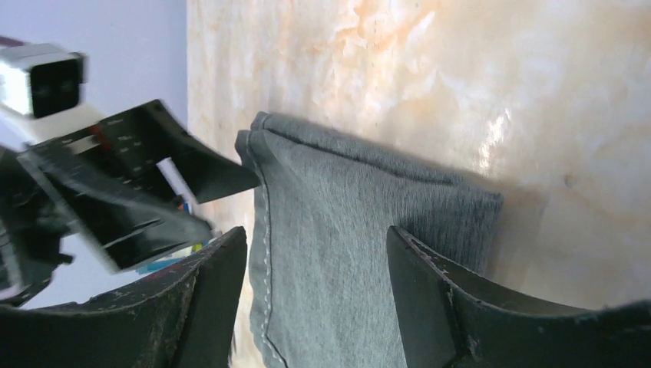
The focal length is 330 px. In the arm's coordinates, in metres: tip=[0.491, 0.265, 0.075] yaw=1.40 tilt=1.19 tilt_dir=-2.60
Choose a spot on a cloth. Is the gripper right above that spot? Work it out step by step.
Cloth: at (342, 189)
Where the gripper would land: (381, 223)
Offset right in the picture ≈ -0.030 m
Offset up in the picture ≈ 0.015 m
Picture right, in the arm's axes = (cos(yaw), sin(yaw)) = (cos(1.40), sin(1.40)) = (0.170, 0.985)
Picture up, in the arm's axes = (-sin(yaw), cos(yaw)) = (-0.985, 0.170)
Move = offset right × picture right + offset up × picture up = -0.030 × (0.170, 0.985) + 0.015 × (-0.985, 0.170) = (-0.020, -0.027) m
Target = tip + move = (0.491, 0.265) + (-0.020, -0.027) = (0.471, 0.238) m
Distance to move = √((-0.020)² + (-0.027)²) = 0.034 m
Lined up (within 0.02 m)? 0.034 ≥ 0.02, so no
